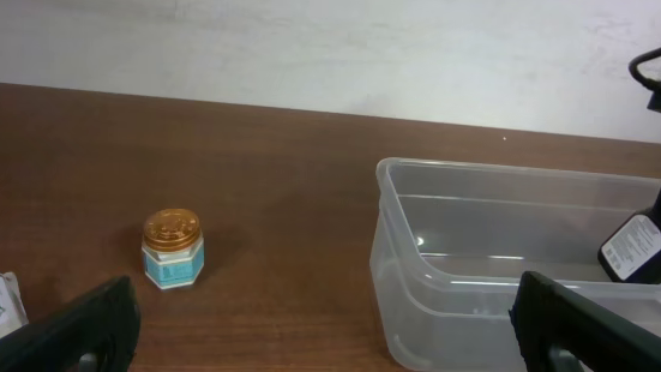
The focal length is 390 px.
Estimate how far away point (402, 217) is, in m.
0.255
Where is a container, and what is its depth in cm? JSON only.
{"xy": [481, 222], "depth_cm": 34.9}
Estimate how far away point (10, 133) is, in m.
0.451
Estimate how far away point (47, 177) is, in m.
0.393
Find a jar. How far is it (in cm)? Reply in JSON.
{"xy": [173, 238], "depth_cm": 27.6}
